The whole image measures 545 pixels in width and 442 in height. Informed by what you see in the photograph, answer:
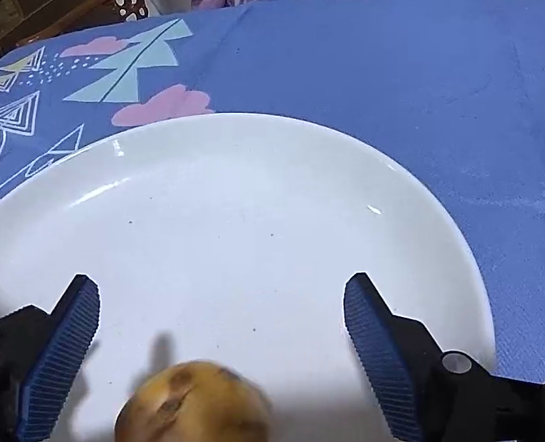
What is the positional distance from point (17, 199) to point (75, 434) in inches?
5.59

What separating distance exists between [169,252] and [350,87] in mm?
167

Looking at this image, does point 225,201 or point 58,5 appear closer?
point 225,201

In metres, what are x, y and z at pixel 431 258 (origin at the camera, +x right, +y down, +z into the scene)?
(0.061, 0.015, 0.151)

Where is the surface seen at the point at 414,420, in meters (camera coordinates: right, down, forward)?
(0.028, 0.039, 0.071)

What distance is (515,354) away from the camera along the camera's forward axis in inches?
5.76

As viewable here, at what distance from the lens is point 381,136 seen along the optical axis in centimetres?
23.9

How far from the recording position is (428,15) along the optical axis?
0.328m

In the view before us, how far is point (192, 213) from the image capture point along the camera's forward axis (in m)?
0.216

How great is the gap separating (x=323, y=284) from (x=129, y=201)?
0.399 feet

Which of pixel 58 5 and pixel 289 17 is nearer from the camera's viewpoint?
pixel 289 17

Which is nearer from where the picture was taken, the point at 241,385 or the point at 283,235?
the point at 241,385

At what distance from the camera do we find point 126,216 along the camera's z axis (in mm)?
221

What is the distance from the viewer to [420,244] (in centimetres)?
15.8

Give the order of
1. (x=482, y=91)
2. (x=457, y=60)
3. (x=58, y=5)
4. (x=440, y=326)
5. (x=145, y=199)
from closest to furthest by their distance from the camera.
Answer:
(x=440, y=326) → (x=145, y=199) → (x=482, y=91) → (x=457, y=60) → (x=58, y=5)

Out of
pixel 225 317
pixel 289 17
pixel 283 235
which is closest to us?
pixel 225 317

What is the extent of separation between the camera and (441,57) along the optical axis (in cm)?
28.3

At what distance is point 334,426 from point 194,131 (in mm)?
174

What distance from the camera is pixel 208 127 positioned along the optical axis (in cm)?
23.0

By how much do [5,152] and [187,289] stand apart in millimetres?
241

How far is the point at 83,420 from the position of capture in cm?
14.8

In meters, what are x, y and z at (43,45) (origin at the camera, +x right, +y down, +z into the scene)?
(-0.304, -0.231, 0.456)

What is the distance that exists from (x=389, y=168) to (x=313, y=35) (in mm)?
203
